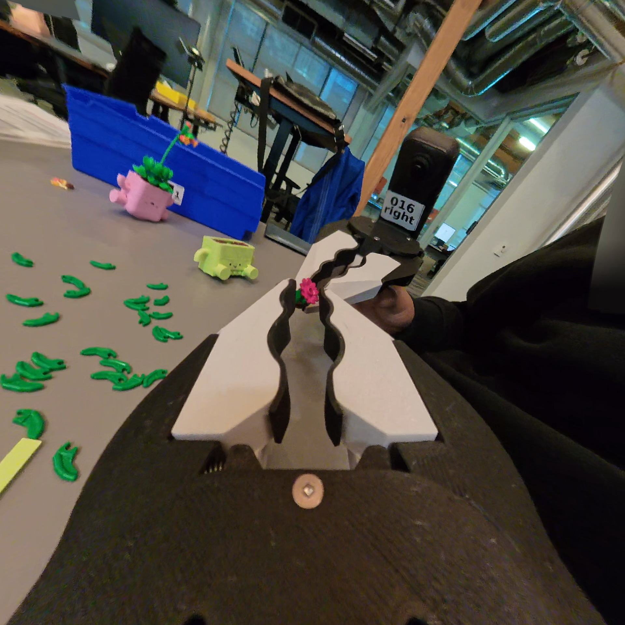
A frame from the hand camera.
Prompt: How far is the pink pot at pixel (144,198) to the lime-green pot at pixel (226,258) in cm? A rough figure will do.
Response: 14

Prompt: Estimate the camera's range to the blue bin at pixel (209,189). [cm] A rough figure will do.
Response: 43

Prompt: Can you tell me which is farther away, the pink pot at pixel (144,198) or the grey table at pixel (84,236)?
Response: pink pot

Prompt: What depth does the camera see the lime-green pot at pixel (226,258) at in cm? A rough figure will do.
Response: 33

Prompt: How much farther than the tiny flower sprig at pixel (308,291) is the surface at (544,16) from the camera in cm? A rough figure will do.
Response: 202

